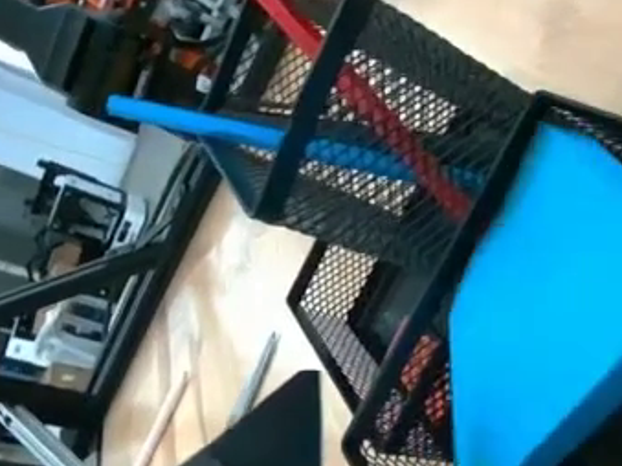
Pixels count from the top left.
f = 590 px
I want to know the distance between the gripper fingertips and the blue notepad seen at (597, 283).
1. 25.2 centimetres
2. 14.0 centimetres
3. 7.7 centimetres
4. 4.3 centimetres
4
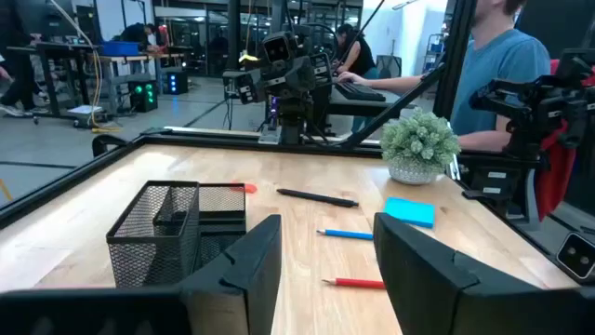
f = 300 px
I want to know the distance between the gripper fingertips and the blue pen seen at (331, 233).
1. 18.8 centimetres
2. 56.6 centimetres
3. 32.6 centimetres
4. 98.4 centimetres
3
